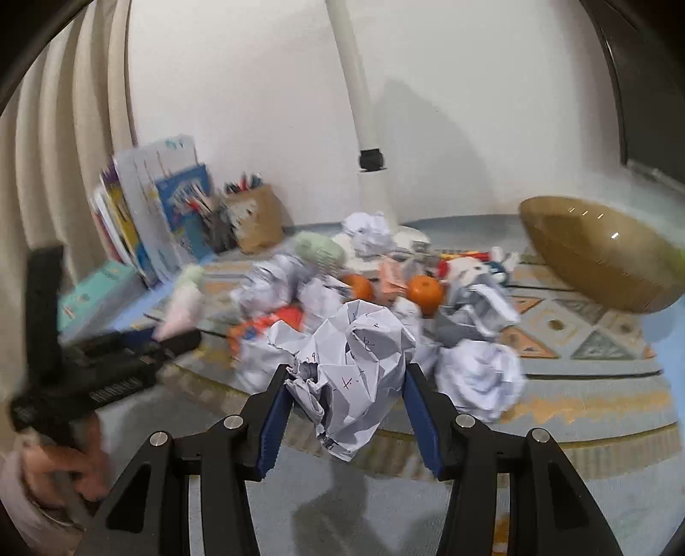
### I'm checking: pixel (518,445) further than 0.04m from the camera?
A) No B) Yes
B)

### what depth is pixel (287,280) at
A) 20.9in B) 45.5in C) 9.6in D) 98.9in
C)

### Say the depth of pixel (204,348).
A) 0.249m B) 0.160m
A)

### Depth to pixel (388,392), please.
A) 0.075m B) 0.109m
B)

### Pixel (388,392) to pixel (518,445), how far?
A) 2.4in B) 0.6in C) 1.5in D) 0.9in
A)

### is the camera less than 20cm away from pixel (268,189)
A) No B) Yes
A)

